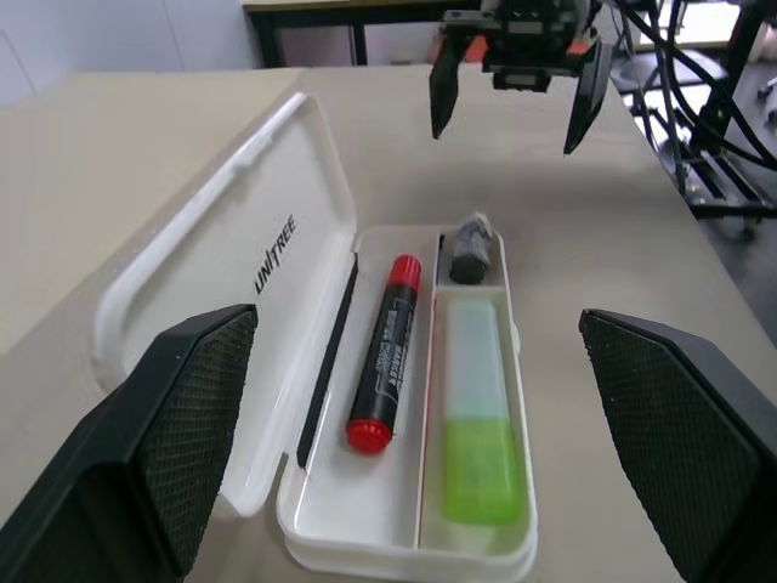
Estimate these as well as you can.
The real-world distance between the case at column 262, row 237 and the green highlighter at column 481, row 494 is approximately 110 mm.
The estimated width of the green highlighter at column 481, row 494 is 21 mm.
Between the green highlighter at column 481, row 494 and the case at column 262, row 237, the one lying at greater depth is the case.
